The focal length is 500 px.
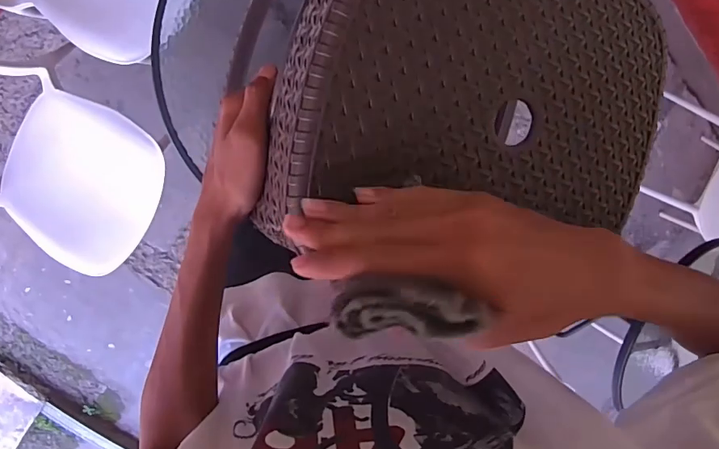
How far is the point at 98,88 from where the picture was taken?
127.7cm

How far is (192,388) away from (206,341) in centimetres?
4.5

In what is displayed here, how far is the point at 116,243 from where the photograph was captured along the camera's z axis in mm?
998

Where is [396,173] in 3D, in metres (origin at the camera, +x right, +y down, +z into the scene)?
(0.022, -0.031, 0.297)

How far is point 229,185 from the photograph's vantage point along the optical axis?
0.357 meters

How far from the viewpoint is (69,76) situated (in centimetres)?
125.9

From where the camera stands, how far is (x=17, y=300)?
4.800ft

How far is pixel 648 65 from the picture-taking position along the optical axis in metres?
0.318

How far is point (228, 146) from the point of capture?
1.148 ft

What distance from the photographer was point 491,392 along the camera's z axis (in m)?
0.431

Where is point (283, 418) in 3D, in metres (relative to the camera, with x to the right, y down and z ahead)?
(-0.056, 0.151, 0.356)

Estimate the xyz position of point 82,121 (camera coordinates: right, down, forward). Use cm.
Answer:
(-57.4, -18.7, 89.4)

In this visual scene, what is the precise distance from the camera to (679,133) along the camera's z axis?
1825mm
